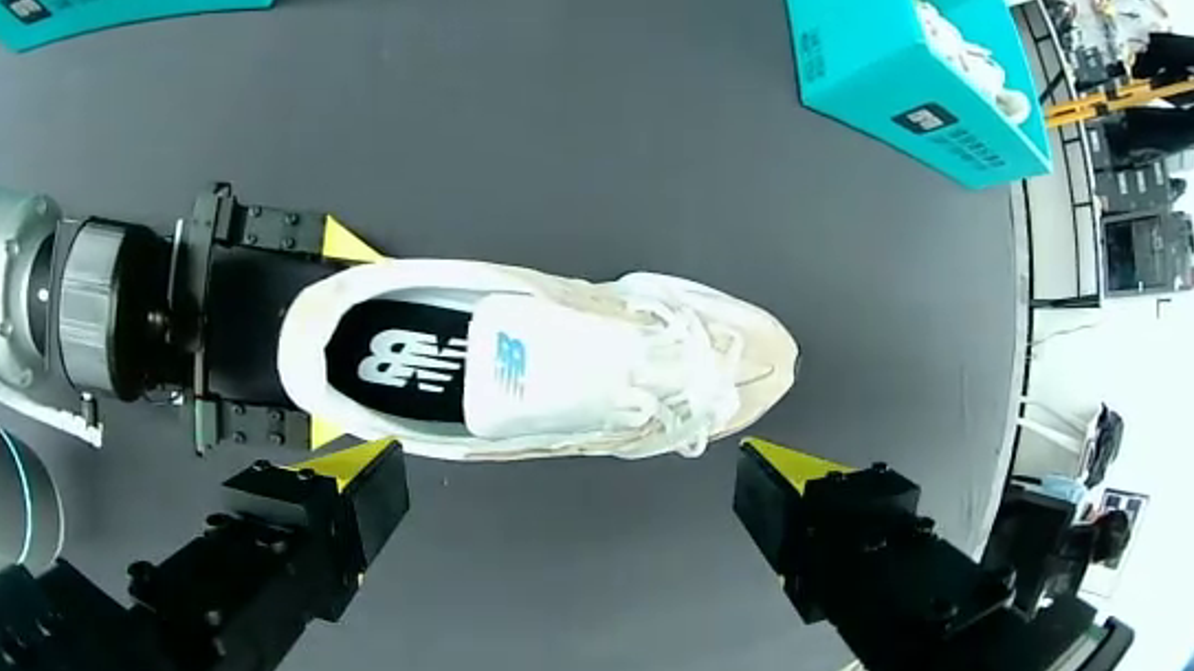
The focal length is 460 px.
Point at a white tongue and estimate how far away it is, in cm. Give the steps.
Position in the image: (546, 364)
Endpoints: (467, 366), (629, 366)
Size in pixels = 629 − 467 = 162 px
True size ≈ 6.9 cm
Distance from the camera = focal length × true size ÷ size in pixels = 460 × 6.9 ÷ 162 = 19.6 cm
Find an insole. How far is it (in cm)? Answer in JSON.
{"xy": [394, 350], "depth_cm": 21.9}
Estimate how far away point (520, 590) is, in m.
0.267
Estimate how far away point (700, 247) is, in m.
0.314
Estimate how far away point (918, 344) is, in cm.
39.1
